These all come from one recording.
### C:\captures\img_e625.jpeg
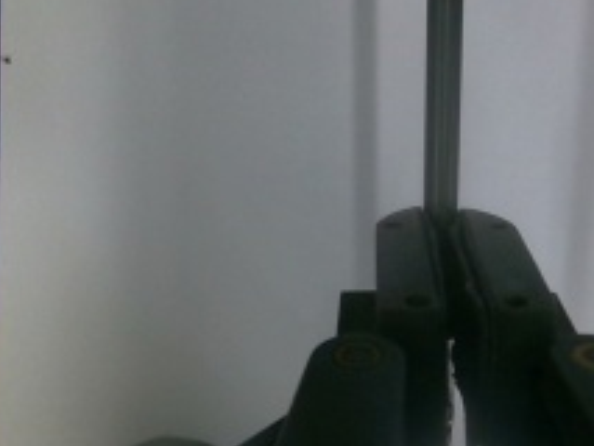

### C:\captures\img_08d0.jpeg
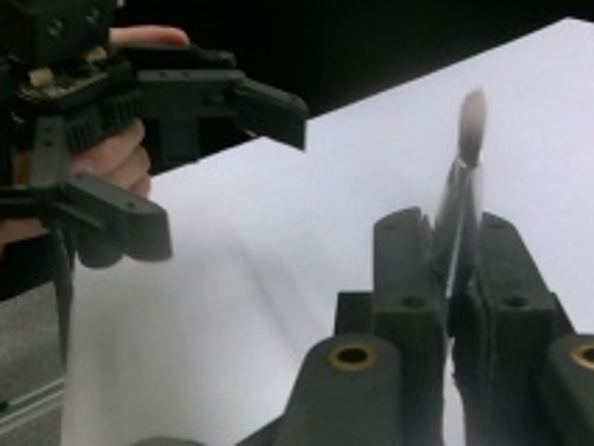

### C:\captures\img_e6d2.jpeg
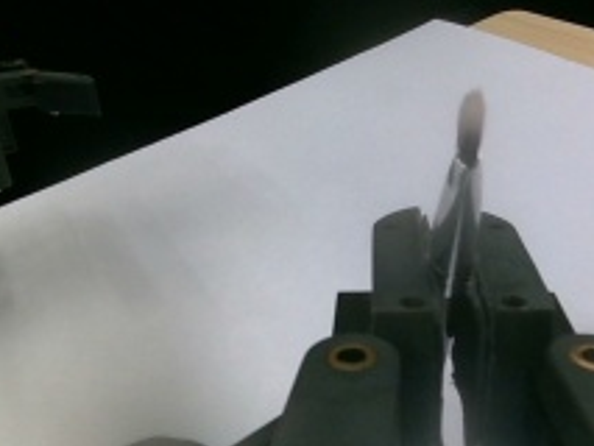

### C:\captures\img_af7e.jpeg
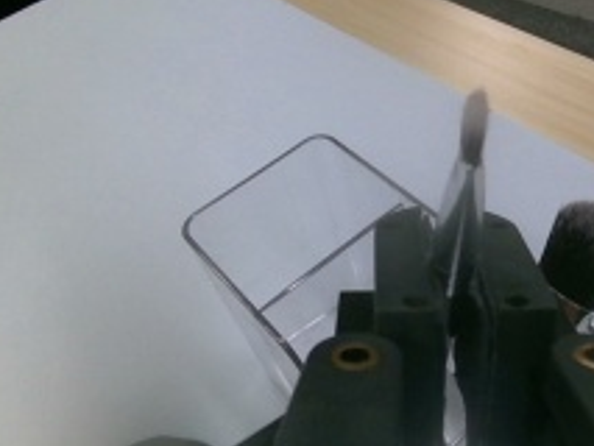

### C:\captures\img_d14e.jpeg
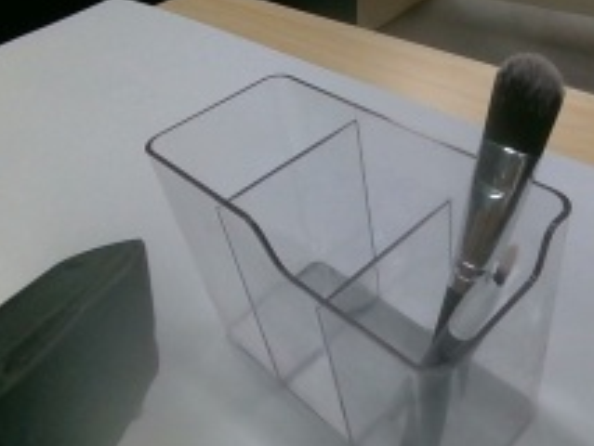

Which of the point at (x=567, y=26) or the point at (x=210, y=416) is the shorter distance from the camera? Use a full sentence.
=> Between the point at (x=567, y=26) and the point at (x=210, y=416), the lens is nearest to the point at (x=210, y=416).
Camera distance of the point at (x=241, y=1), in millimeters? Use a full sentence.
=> From the viewpoint of this photo, the point at (x=241, y=1) is 629 mm away.
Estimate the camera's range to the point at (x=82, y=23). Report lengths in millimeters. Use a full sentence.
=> The z-distance from the camera to the point at (x=82, y=23) is 580 mm.
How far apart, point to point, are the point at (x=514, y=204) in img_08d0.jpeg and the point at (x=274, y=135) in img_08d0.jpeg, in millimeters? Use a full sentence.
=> As the crow flies, the point at (x=514, y=204) in img_08d0.jpeg to the point at (x=274, y=135) in img_08d0.jpeg is 160 mm.
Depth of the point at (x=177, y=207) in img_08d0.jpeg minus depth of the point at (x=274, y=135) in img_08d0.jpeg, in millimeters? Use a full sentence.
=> The extra depth of the point at (x=177, y=207) in img_08d0.jpeg over the point at (x=274, y=135) in img_08d0.jpeg is 198 mm.
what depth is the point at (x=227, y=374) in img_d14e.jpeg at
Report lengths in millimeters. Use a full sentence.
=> The photo places the point at (x=227, y=374) in img_d14e.jpeg at a depth of 258 mm.
